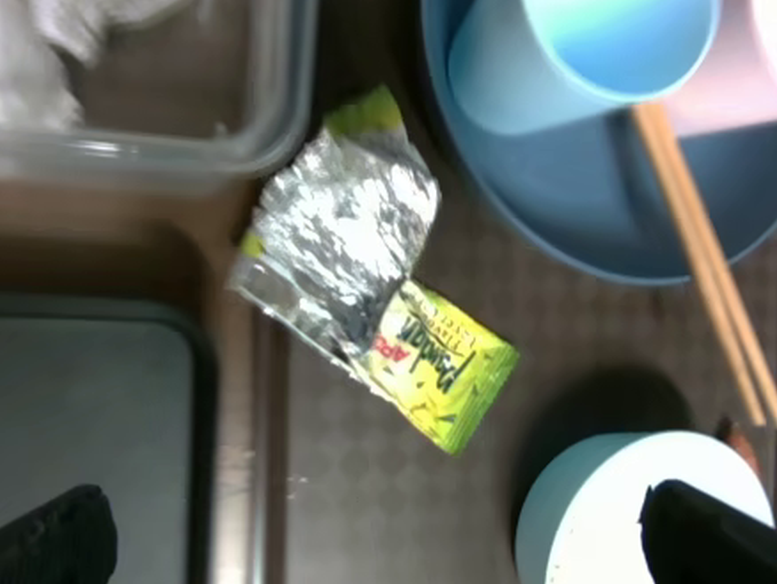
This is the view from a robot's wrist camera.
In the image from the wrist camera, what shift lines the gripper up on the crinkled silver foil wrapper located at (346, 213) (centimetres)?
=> 1.0 to the left, 0.9 up
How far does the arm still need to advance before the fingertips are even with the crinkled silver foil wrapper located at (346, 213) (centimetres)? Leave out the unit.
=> 14.3
